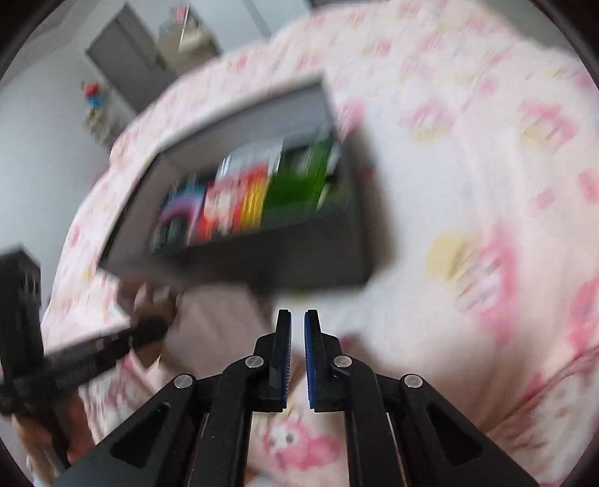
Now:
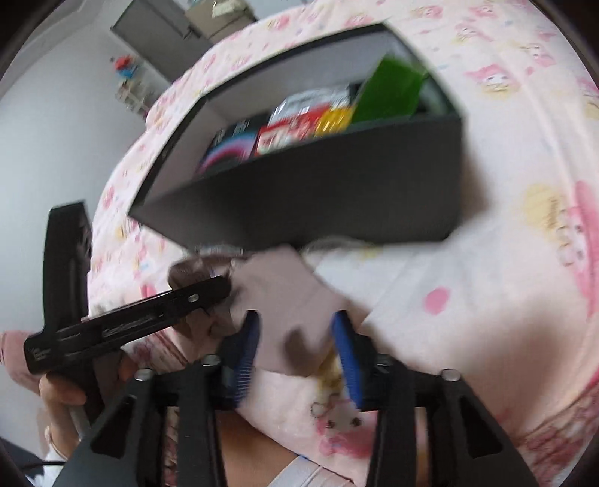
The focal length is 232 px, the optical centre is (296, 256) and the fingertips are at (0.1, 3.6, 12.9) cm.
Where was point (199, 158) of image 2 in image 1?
[157, 208]
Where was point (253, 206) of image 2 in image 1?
[197, 271]
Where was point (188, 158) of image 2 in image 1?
[145, 214]
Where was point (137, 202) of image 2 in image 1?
[104, 257]
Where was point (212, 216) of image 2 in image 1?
[165, 276]
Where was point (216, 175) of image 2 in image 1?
[167, 254]
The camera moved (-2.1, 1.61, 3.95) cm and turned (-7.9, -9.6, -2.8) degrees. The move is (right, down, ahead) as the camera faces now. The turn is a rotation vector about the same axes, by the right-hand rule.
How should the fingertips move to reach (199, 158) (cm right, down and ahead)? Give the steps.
In image 1: (157, 208)
Lens distortion: too large to triangulate
Depth by eye ≈ 24.8 cm
Right of the camera ≈ -11.9 cm
Down from the camera ≈ -12.0 cm
From the fingertips = (right, down, depth) − fingertips = (-11.9, -12.0, 24.8) − (0.1, 3.6, 12.9) = (-12.0, -15.6, 11.9) cm
If I closed now, would that point be between the fingertips? no
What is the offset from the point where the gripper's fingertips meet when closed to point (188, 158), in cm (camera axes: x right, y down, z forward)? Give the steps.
In image 1: (145, 214)
Lens distortion: too large to triangulate
Depth by eye ≈ 23.3 cm
Right of the camera ≈ -12.8 cm
Down from the camera ≈ -11.6 cm
From the fingertips = (right, down, depth) − fingertips = (-12.8, -11.6, 23.3) − (0.1, 3.6, 12.9) = (-12.9, -15.2, 10.4) cm
If I closed now, would that point be between the fingertips? no
